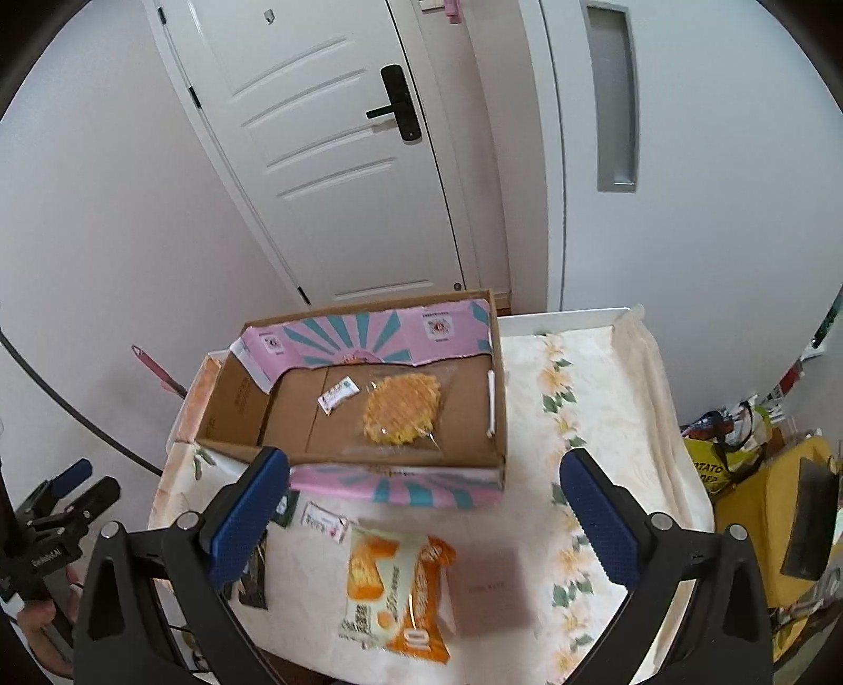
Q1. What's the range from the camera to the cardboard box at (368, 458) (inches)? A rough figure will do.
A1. 9 inches.

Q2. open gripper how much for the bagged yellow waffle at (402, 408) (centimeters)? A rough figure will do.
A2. 9 centimeters.

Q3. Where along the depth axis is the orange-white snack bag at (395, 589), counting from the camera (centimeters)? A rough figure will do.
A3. 21 centimeters.

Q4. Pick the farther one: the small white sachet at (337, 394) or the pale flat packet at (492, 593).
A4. The small white sachet.

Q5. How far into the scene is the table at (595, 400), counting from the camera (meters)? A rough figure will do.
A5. 0.32 meters.

